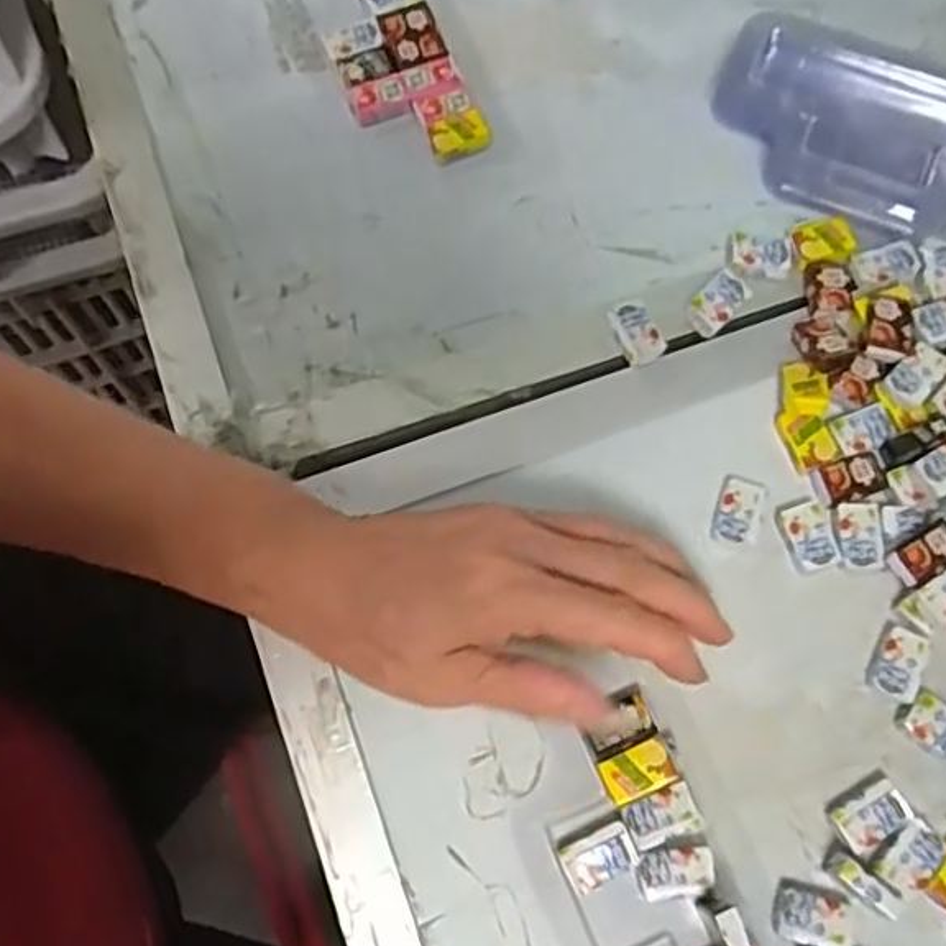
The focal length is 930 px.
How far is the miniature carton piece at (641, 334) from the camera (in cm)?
38.6
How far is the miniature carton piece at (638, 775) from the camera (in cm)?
33.7
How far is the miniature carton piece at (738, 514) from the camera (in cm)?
36.6
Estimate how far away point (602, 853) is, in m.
0.326
